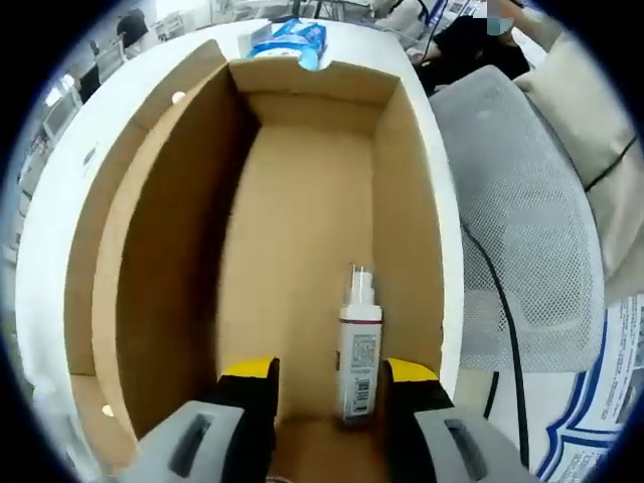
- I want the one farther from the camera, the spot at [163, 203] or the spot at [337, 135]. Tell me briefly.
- The spot at [337, 135] is the farther one.
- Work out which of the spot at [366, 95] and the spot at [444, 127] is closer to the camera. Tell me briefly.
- The spot at [366, 95], I think.
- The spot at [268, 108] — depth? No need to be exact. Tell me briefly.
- That's 163 mm.
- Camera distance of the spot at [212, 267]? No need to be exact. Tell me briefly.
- It's about 152 mm away.
